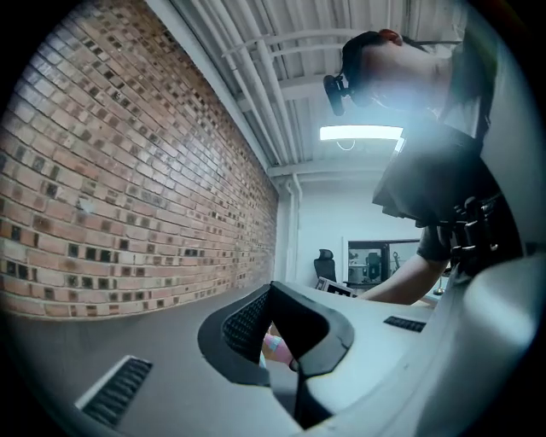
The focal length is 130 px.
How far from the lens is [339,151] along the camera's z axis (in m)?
2.112

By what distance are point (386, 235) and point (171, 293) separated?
10.261 feet

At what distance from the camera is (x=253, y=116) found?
145.9 cm

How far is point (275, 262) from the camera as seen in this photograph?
2472 mm

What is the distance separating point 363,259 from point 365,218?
808 mm

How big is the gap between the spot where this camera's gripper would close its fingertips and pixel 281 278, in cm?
253.3

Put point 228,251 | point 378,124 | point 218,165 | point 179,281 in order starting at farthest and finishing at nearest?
point 378,124 > point 228,251 > point 218,165 > point 179,281

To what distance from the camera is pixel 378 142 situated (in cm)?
167.0

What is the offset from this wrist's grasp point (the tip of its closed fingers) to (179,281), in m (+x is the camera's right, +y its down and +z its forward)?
(-0.574, 0.345, 0.524)

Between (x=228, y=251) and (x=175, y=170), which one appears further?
(x=228, y=251)

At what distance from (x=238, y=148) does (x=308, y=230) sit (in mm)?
1848

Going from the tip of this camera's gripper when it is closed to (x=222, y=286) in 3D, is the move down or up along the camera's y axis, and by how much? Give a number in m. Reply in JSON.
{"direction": "down", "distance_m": 0.566}

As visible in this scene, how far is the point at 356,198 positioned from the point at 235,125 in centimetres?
244.2

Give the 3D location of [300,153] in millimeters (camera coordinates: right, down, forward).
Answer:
(545, -1222, 2336)

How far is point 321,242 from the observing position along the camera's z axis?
2299 millimetres

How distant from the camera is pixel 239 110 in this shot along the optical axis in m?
1.245

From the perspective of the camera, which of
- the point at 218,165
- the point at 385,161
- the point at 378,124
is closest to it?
the point at 218,165

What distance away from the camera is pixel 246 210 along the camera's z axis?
4.822 feet

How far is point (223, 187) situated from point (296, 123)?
5.158ft

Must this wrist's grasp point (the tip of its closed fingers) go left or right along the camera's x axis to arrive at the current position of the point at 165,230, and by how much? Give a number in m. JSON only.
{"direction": "left", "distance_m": 0.594}

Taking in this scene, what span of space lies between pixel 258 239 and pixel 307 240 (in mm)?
1032

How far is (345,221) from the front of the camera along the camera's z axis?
228.2 cm

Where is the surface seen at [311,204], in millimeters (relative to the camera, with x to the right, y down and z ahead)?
(790, -232, 2534)

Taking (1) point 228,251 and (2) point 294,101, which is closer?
(1) point 228,251

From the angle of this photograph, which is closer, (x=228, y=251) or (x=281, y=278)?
(x=228, y=251)

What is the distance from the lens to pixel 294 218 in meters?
2.459

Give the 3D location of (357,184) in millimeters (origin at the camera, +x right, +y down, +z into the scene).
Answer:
(1762, -651, 2379)
